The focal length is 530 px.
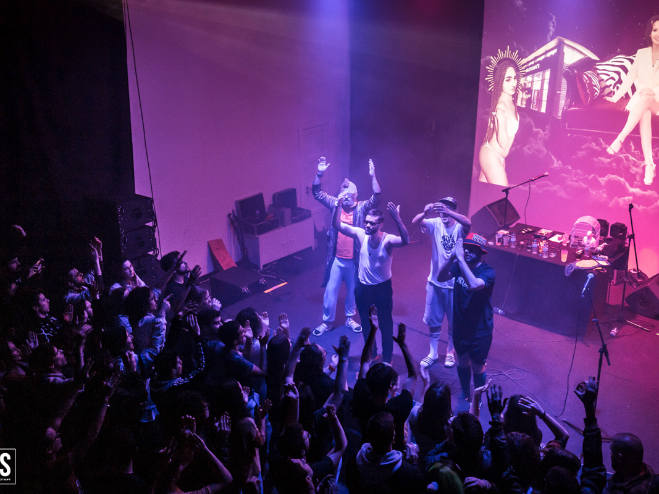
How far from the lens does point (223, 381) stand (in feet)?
10.2

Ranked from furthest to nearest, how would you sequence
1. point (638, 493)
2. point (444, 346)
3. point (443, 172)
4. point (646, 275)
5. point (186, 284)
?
1. point (443, 172)
2. point (646, 275)
3. point (444, 346)
4. point (186, 284)
5. point (638, 493)

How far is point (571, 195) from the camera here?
7472mm

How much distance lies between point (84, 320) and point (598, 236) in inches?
227

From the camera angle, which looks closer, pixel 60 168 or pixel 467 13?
pixel 60 168

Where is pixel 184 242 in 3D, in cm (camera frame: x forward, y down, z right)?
(733, -6, -201)

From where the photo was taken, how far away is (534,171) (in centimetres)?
777

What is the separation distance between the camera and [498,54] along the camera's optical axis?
7.72 meters

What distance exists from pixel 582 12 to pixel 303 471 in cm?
698

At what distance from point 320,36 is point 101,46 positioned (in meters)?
3.75

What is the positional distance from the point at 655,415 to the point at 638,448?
2.51 meters

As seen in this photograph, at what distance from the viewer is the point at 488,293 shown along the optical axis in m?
4.26

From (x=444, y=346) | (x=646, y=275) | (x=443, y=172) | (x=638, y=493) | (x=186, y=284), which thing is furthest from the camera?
(x=443, y=172)

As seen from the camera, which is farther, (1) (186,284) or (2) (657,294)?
(2) (657,294)

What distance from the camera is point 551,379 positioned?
17.1 feet

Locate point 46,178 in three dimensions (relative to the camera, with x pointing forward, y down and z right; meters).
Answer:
(5.58, -0.72, -2.97)

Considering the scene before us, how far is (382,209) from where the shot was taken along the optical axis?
30.7ft

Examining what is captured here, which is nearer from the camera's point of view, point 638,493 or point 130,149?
point 638,493

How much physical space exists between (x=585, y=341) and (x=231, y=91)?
5.64 metres

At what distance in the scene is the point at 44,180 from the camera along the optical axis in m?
5.57

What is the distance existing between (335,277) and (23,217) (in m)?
3.33

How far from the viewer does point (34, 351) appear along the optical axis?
3.58m

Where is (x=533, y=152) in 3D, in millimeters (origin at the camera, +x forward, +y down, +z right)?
(7725, -1396, 3022)
